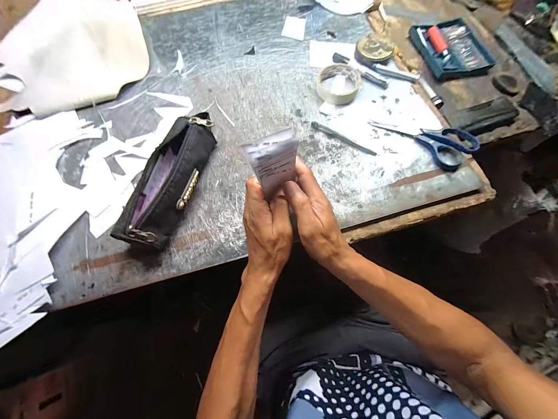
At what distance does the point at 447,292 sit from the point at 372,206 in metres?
1.303

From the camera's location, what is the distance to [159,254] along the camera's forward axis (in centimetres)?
36.9

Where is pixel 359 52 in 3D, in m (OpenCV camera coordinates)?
(0.169, -0.328, 0.491)

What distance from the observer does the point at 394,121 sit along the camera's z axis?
44.4 cm

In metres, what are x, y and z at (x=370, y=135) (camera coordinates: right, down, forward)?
(0.170, -0.137, 0.438)

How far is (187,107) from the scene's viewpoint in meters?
0.467

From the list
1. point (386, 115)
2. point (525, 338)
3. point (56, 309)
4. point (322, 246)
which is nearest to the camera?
point (322, 246)

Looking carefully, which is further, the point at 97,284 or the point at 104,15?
the point at 104,15

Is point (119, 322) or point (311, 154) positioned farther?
point (119, 322)

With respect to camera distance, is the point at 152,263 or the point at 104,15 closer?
the point at 152,263

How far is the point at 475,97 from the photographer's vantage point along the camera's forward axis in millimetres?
495

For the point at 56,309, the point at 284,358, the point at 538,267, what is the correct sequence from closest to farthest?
the point at 56,309
the point at 284,358
the point at 538,267

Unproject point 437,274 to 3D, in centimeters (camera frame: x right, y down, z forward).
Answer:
(88.3, 36.2, 131.2)

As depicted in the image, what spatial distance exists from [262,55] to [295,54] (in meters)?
0.072

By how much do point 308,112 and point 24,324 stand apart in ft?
1.833

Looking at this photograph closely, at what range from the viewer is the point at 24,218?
369mm

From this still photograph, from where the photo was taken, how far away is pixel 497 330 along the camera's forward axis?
1206 mm

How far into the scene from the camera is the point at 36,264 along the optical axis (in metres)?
0.347

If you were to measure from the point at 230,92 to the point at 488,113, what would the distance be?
519mm

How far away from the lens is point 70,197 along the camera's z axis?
40.0 centimetres

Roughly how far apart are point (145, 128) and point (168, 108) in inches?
2.45

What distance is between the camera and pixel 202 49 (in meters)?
0.527

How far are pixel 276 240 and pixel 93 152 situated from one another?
1.306 feet
